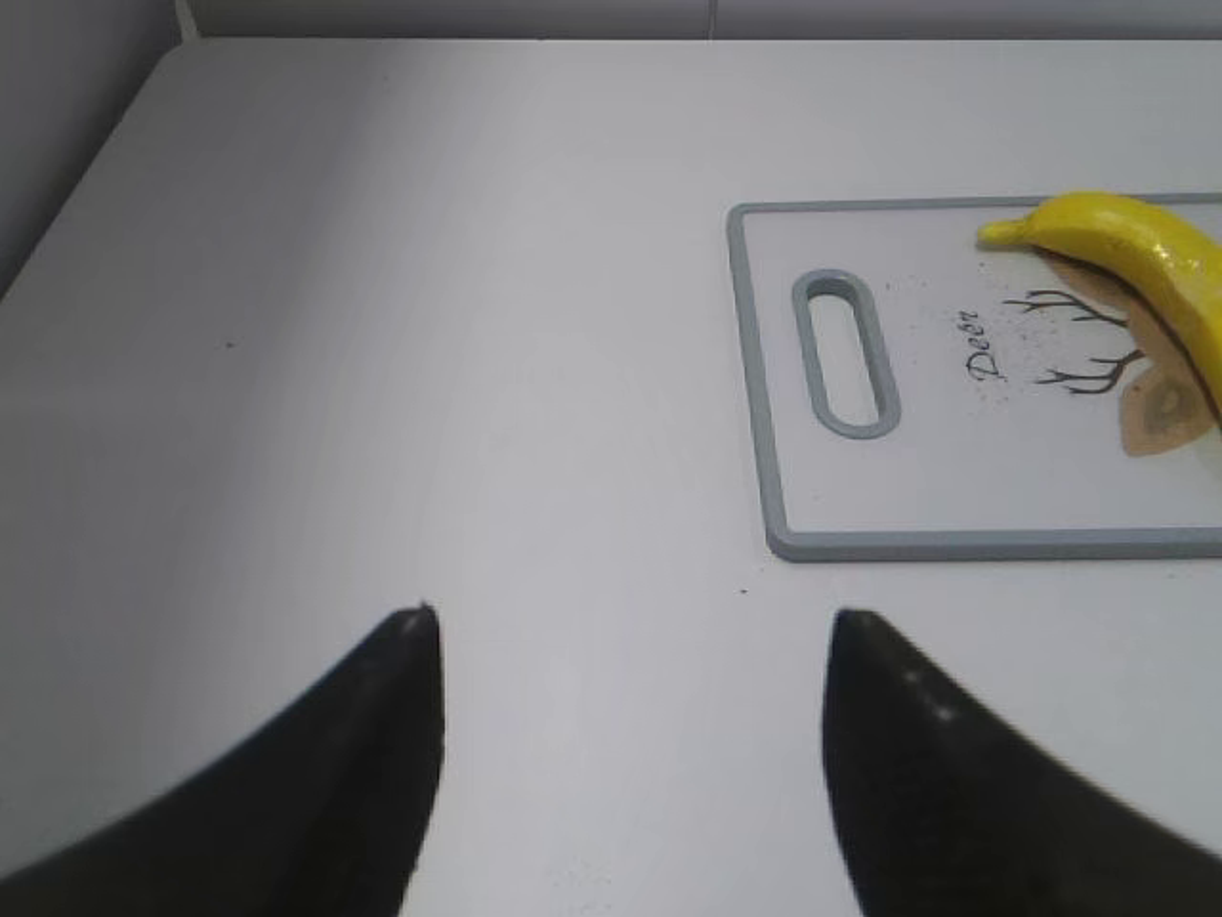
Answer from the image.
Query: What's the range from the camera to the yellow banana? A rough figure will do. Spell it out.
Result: forty-four centimetres
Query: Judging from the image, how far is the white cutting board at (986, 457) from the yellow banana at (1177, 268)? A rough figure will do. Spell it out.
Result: fourteen centimetres
